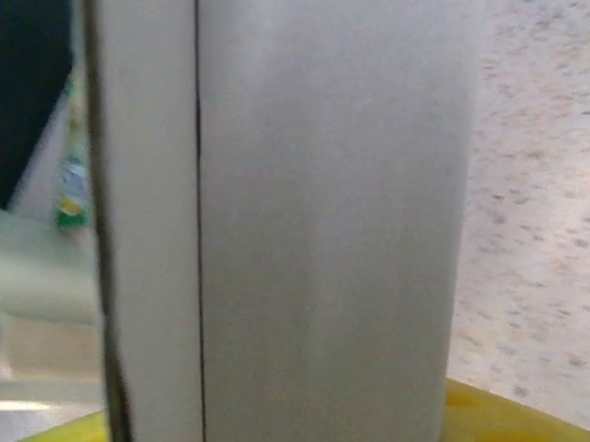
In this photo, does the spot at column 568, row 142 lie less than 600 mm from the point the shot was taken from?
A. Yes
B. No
A
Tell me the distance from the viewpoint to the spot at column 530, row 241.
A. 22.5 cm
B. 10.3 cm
A
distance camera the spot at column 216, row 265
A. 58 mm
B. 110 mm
A
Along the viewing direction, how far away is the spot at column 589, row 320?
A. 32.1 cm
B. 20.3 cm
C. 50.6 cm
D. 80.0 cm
B
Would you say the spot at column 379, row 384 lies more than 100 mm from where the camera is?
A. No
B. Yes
A
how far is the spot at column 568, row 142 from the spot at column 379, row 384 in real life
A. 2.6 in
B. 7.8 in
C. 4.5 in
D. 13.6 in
B
